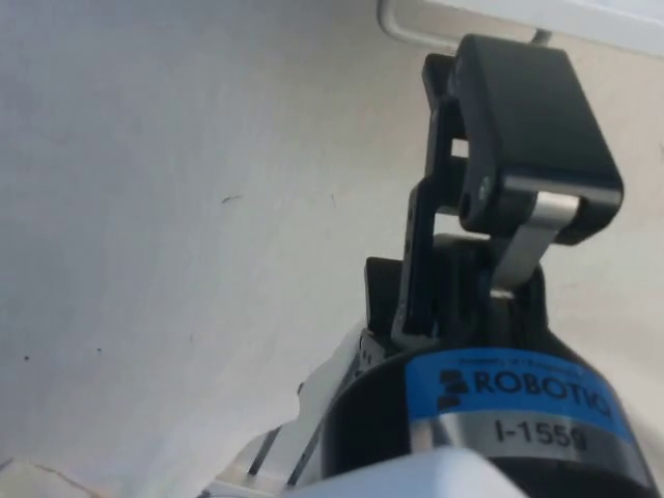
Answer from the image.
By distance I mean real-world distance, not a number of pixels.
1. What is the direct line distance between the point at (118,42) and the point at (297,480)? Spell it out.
forty-two centimetres
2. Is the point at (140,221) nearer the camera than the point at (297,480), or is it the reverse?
the point at (140,221)
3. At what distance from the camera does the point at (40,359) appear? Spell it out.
fifty-three centimetres
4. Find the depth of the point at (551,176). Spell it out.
nineteen centimetres
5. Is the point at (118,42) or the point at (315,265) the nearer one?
the point at (118,42)
